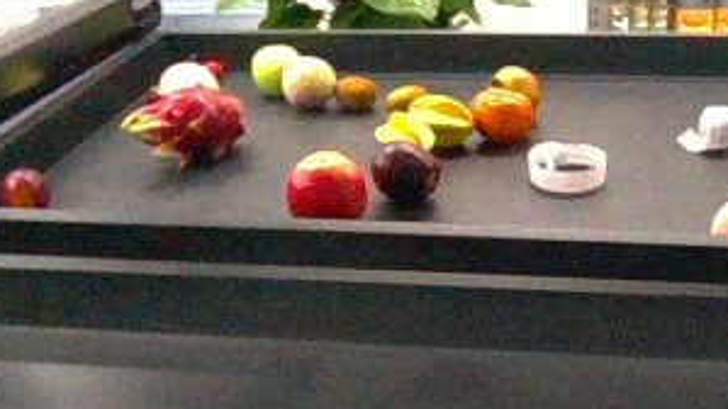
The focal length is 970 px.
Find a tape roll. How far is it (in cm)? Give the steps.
Pixel: (566, 169)
Edge pixels: (529, 167), (605, 167)
Apparent size = 605 - 529 = 76 px
True size ~ 9.4 cm
Distance from the camera = focal length * true size / apparent size = 970 * 9.4 / 76 = 120.0 cm
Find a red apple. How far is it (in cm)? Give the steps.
Pixel: (327, 183)
Edge pixels: (288, 185), (366, 185)
Apparent size = 366 - 288 = 78 px
True size ~ 8.8 cm
Distance from the camera = focal length * true size / apparent size = 970 * 8.8 / 78 = 109.4 cm
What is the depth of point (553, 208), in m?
1.162
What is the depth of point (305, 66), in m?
1.451
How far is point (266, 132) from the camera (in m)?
1.378
